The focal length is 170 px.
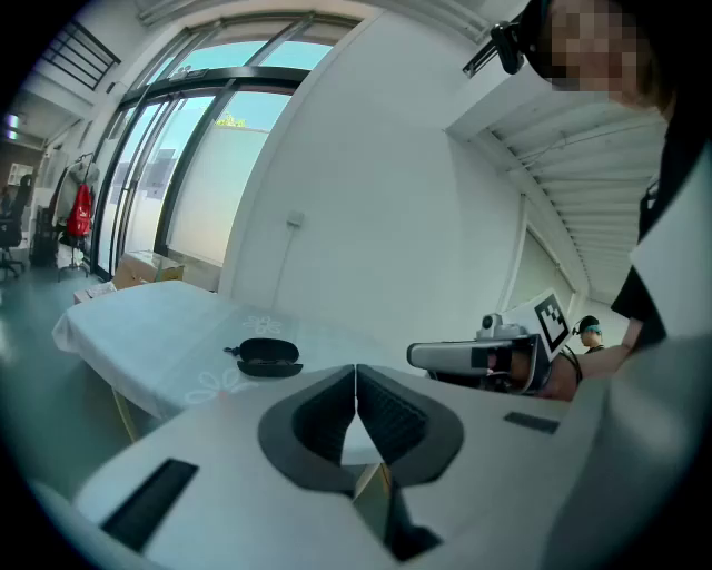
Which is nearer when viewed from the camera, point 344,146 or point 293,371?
point 293,371

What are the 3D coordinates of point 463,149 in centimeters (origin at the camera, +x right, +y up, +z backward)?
(91.3, 114.8, -106.1)

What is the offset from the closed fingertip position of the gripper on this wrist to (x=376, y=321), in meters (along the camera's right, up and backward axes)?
(0.133, -0.206, -1.036)

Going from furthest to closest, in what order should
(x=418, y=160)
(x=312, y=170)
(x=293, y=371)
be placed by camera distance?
(x=418, y=160)
(x=312, y=170)
(x=293, y=371)

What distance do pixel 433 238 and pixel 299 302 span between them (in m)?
1.020

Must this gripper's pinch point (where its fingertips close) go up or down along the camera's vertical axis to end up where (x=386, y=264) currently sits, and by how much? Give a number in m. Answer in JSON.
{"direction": "up", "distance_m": 0.183}

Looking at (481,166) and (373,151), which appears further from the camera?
(481,166)

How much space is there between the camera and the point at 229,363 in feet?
1.151

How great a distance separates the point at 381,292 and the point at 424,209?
66.0cm

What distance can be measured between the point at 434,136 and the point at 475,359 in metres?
1.602

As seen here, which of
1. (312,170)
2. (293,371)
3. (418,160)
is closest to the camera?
(293,371)

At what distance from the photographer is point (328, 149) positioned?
2.989ft

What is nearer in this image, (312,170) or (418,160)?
(312,170)

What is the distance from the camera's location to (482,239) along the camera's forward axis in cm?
121.2

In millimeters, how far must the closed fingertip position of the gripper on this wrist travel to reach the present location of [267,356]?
439

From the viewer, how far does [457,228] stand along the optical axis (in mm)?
1152

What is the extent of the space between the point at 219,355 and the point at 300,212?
868mm

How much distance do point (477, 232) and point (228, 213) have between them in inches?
81.75

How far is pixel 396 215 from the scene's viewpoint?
105.5 centimetres

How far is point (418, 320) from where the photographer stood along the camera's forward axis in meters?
1.208

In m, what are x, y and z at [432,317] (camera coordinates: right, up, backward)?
(0.589, -0.264, -1.227)

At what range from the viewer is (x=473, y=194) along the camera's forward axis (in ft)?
3.724

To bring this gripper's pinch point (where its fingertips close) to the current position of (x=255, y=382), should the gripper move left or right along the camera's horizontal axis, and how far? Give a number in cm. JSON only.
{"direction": "left", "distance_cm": 24.9}

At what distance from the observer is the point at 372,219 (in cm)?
103.3

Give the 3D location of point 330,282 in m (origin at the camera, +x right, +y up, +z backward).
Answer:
(-0.160, 0.011, -1.051)

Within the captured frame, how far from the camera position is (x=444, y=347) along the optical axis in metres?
0.144

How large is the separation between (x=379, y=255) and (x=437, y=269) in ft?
1.530
